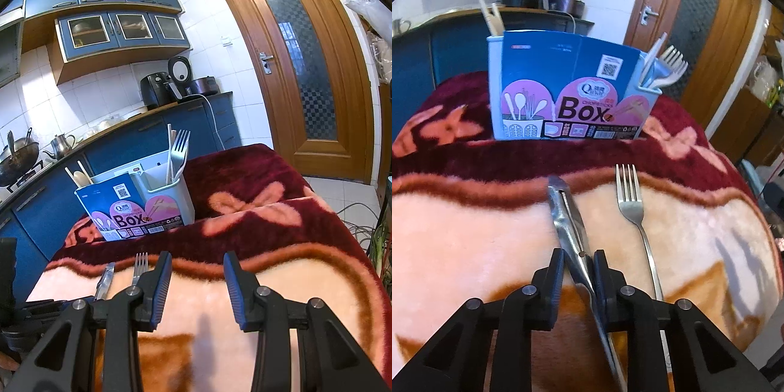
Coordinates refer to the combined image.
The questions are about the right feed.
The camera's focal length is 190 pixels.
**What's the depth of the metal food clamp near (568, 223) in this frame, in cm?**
12.6 centimetres, roughly.

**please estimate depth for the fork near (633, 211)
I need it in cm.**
Maybe 15.5 centimetres.

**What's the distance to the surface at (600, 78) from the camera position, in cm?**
Depth: 14.5 centimetres.

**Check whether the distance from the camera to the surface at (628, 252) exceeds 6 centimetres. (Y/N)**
Y

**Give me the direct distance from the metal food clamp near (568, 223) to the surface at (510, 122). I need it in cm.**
It's about 12.3 centimetres.

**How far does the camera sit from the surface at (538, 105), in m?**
It's about 0.157 metres away.

